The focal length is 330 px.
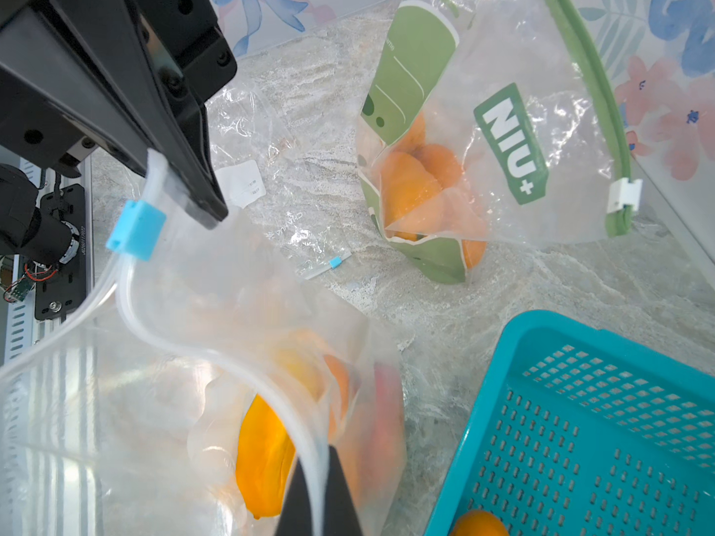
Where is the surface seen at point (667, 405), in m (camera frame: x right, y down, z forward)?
(0.253, 0.106, 0.301)

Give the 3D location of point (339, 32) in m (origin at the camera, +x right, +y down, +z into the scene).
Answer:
(-0.034, -0.369, 0.564)

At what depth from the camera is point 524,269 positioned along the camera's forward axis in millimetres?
414

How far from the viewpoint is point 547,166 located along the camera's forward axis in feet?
0.66

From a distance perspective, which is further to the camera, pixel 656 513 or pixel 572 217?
pixel 656 513

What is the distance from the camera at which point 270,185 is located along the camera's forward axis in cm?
46.8

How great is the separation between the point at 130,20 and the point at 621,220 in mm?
221

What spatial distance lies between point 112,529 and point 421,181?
0.46 m

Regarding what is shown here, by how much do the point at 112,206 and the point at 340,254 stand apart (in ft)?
1.18

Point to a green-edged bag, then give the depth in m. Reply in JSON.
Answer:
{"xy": [511, 146], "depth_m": 0.217}

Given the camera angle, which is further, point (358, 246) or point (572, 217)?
point (358, 246)

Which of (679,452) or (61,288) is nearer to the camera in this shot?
(679,452)

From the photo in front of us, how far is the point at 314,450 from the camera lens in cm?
7.5

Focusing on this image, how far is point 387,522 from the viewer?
13.02 inches

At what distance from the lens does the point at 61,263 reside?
1.403 feet

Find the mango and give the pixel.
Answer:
(265, 460)

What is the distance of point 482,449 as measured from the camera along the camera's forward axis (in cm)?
34.7

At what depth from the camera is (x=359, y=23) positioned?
56.6 centimetres

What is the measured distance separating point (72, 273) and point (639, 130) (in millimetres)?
766
